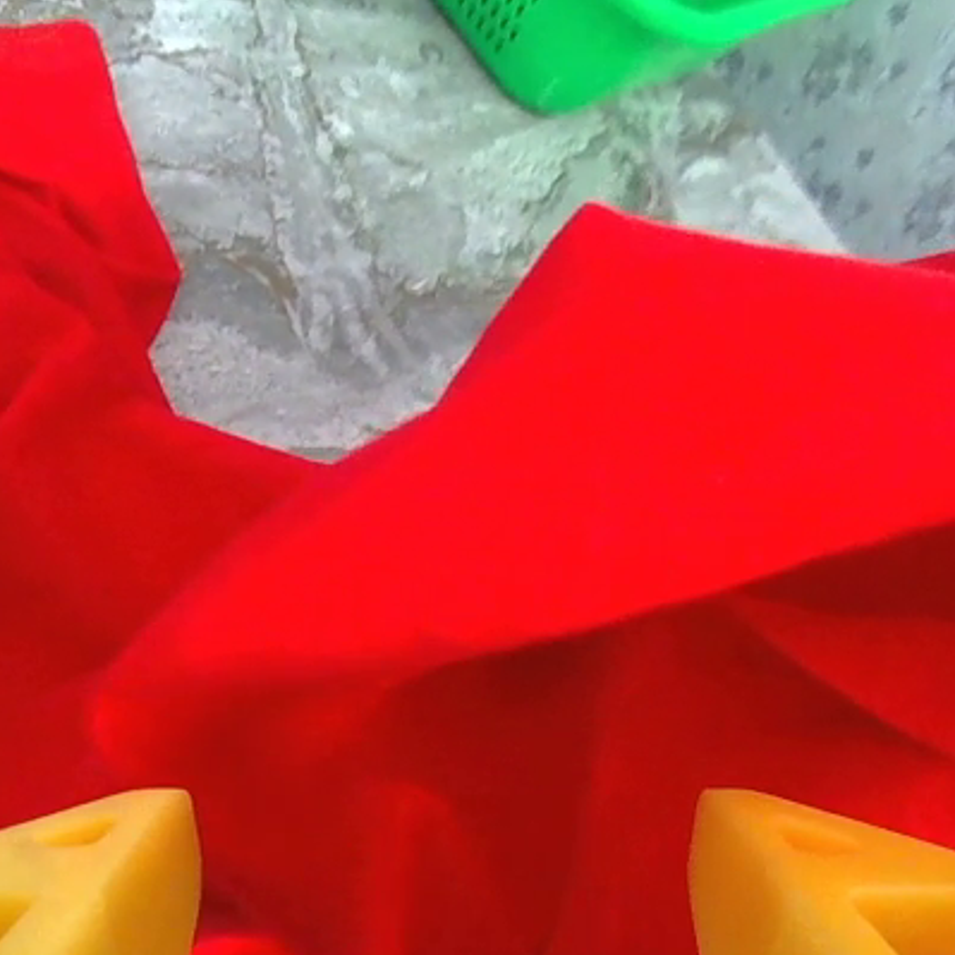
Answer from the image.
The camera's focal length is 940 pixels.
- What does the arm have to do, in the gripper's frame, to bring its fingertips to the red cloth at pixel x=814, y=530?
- Right 3.1 cm / up 3.4 cm / forward 0.2 cm.
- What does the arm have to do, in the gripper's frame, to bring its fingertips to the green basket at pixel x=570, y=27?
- Right 5.6 cm / up 7.8 cm / forward 39.4 cm.
